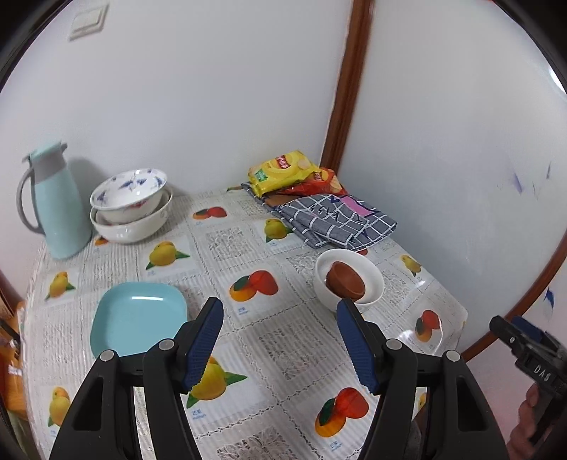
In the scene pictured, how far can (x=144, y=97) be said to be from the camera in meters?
0.338

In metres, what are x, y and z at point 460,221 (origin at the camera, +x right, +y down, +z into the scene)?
(0.512, -0.070, 0.457)

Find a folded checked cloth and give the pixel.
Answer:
[337, 219]

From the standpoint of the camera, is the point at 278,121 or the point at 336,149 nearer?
the point at 278,121

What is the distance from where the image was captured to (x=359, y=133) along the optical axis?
0.658m

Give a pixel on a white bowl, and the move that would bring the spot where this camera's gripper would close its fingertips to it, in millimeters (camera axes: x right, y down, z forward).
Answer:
(373,278), offset (163, 21, 222)

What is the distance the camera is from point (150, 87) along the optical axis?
12.99 inches

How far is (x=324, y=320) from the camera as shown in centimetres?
32.8

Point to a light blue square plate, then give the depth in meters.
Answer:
[138,318], 0.253 meters

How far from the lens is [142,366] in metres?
0.057

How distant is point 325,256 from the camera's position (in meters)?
0.366

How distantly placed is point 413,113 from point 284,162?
1.416ft

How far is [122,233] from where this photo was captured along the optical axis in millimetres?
323

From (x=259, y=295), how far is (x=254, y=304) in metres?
0.020

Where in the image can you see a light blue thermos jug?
(57, 202)

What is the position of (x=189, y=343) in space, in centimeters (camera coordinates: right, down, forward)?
(-3.5, 3.8, 7.3)

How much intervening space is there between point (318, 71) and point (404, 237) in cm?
62.0

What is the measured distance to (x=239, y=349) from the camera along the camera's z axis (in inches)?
10.62

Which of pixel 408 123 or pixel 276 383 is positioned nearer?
pixel 276 383

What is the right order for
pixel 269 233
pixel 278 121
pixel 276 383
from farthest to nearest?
pixel 278 121, pixel 269 233, pixel 276 383

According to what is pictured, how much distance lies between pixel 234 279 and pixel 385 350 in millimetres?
315
